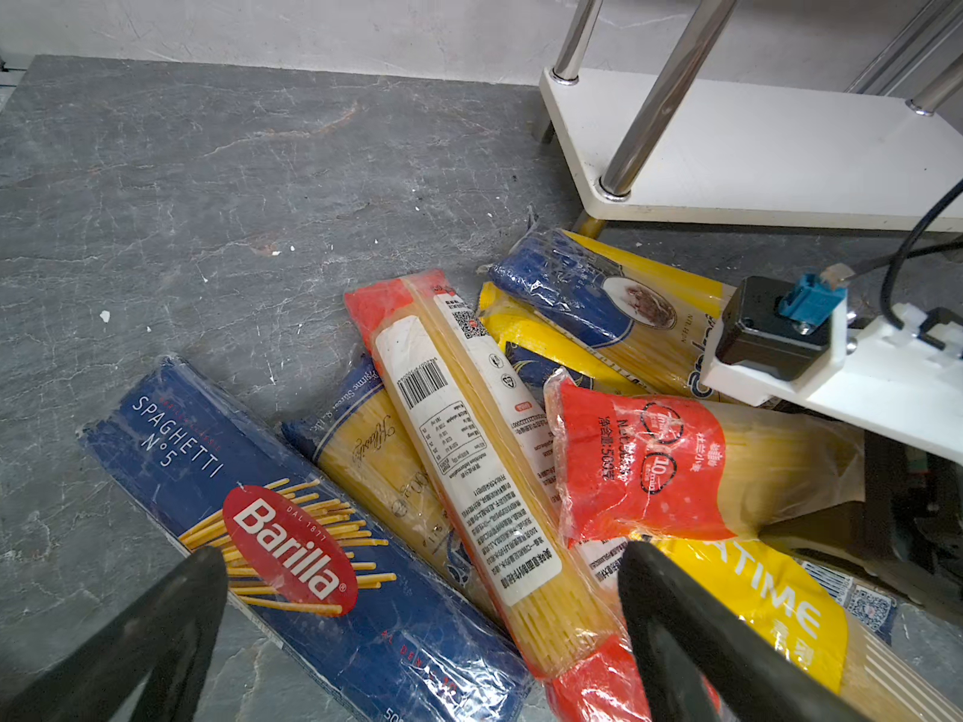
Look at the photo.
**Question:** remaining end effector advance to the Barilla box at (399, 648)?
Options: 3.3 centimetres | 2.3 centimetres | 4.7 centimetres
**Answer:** 4.7 centimetres

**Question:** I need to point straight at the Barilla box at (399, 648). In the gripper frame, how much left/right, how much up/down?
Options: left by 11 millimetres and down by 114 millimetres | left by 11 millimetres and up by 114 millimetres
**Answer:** left by 11 millimetres and down by 114 millimetres

